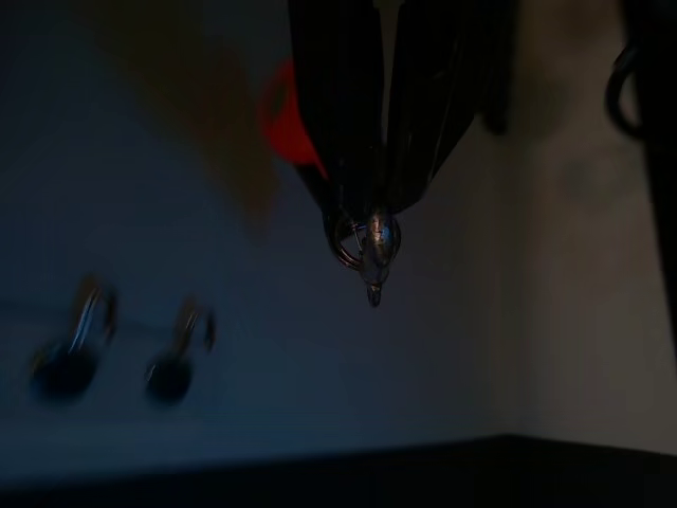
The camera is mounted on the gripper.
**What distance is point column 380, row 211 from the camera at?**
Approx. 10.1 centimetres.

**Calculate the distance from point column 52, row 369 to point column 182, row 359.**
Approx. 6.2 centimetres.

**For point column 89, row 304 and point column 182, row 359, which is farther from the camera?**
Point column 182, row 359.

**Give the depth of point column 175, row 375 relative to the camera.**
Approx. 23.0 centimetres.

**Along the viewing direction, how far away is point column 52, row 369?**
Approx. 18.9 centimetres.

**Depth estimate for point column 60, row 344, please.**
Approx. 19.2 centimetres.

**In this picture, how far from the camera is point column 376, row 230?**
Approx. 10.4 centimetres.

